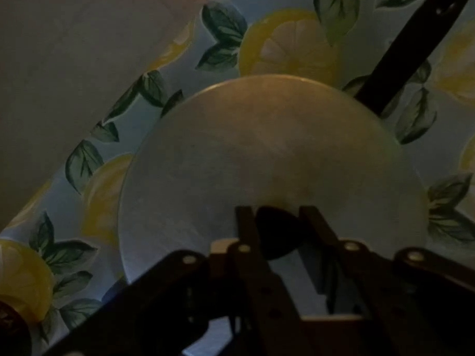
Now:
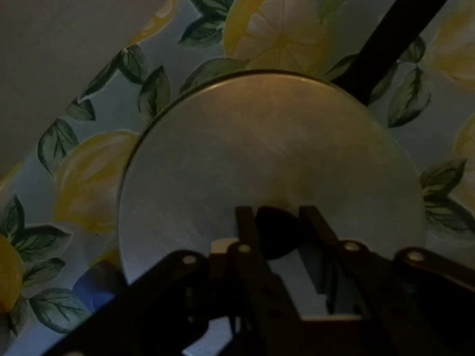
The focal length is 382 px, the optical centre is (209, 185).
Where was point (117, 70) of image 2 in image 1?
[139, 94]
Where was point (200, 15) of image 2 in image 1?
[216, 41]
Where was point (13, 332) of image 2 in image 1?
[45, 341]
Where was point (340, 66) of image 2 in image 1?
[350, 87]
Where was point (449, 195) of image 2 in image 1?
[455, 208]
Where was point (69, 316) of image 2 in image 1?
hidden
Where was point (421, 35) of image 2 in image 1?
[428, 57]
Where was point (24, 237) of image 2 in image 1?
[54, 251]
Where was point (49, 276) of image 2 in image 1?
[78, 288]
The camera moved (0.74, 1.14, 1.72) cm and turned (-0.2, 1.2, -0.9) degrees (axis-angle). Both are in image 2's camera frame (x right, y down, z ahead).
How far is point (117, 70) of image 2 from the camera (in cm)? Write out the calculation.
Same point in image 1: (139, 94)
Lens distortion: small
With the camera's turn undone = (139, 94) rotated by (0.2, -1.2, 0.9) degrees = (132, 91)
Parallax in y = 91 − 70 = 21 px
Pixels from centre = 91 − 185 = -94 px
Depth = (focal length × move down − pixels from centre × move ahead) / parallax = (382 × 1.14 − (-94) × 1.72) / 21 = (435.48 − (-161.68)) / 21 = 597.16 / 21 = 28.4 cm
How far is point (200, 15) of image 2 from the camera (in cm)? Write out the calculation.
Same point in image 1: (216, 41)
Lens distortion: small
With the camera's turn undone = (216, 41) rotated by (0.2, -1.2, 0.9) degrees = (210, 40)
Parallax in y = 40 − 15 = 25 px
Pixels from centre = 40 − 185 = -145 px
Depth = (focal length × move down − pixels from centre × move ahead) / parallax = (382 × 1.14 − (-145) × 1.72) / 25 = (435.48 − (-249.4)) / 25 = 684.88 / 25 = 27.4 cm
